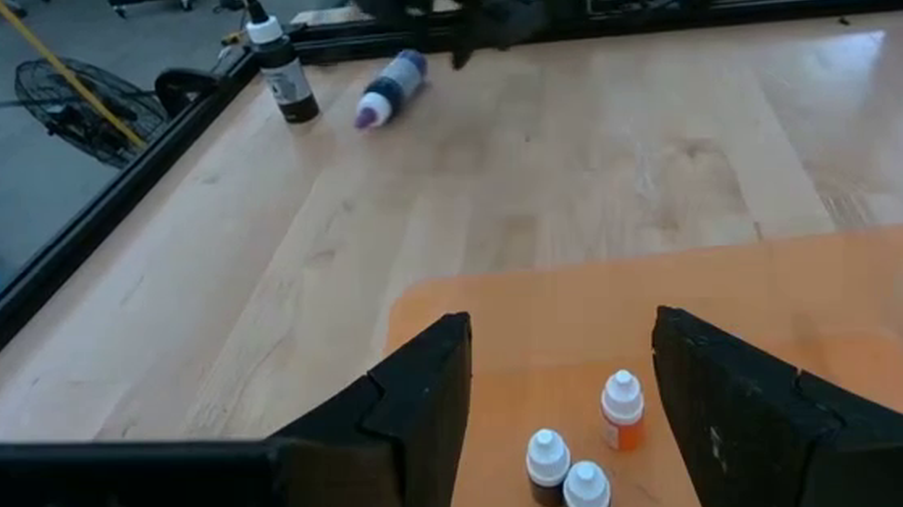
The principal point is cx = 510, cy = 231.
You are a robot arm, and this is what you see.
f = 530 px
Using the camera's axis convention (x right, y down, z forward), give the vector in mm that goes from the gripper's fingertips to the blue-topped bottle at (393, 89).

[-120, -153, 383]

